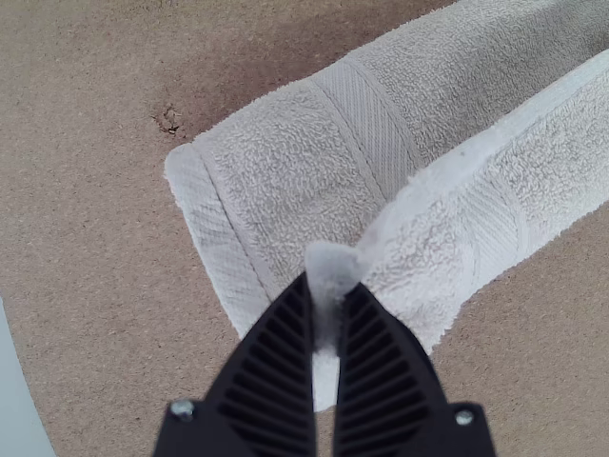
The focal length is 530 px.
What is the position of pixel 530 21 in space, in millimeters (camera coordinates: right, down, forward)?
(90, -96, 198)

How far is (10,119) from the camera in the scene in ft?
0.744

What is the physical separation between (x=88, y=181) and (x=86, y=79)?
5.4cm

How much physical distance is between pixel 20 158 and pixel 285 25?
0.153 m

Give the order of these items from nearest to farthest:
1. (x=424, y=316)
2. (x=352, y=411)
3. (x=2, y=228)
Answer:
1. (x=352, y=411)
2. (x=424, y=316)
3. (x=2, y=228)

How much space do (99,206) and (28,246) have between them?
0.157 ft

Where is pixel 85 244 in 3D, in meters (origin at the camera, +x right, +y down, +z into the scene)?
(-0.116, 0.003, 0.226)

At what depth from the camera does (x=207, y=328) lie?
228 millimetres

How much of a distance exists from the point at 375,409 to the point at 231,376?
0.089 feet

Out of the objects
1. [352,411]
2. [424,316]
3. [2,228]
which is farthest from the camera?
[2,228]

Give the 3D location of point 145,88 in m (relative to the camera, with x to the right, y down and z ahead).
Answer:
(-0.088, -0.072, 0.230)

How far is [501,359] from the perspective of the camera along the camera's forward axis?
0.780 ft

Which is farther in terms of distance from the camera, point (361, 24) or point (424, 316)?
point (361, 24)

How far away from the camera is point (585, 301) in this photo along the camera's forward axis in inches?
9.50

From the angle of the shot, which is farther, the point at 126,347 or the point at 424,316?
the point at 126,347

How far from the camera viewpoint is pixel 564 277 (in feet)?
0.790

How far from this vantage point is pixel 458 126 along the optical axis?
0.652 feet

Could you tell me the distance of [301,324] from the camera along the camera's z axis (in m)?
0.113

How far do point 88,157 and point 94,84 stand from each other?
1.51 inches

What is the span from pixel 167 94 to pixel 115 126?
30 mm

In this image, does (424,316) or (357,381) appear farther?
(424,316)

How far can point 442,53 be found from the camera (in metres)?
0.201

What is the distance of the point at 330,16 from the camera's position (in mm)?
236
